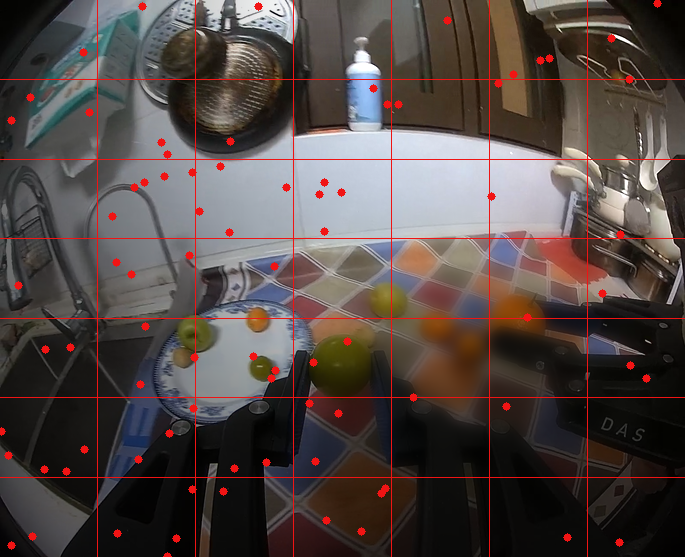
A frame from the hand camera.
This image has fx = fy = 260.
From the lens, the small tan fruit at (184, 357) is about 0.290m away.
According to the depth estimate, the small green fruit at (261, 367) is 0.268m from the camera.
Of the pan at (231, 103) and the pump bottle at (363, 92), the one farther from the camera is the pump bottle.
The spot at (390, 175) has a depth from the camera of 0.438m.
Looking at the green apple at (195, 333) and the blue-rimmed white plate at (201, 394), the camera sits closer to the blue-rimmed white plate.
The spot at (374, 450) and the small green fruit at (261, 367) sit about 0.145m from each other.
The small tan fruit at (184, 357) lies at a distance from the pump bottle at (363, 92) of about 0.491m.
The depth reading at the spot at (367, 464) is 0.193m.
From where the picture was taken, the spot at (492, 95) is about 0.414m away.
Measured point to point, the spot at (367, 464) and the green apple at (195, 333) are 0.257m apart.
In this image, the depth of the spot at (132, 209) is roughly 0.377m.
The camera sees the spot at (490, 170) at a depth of 0.452m.
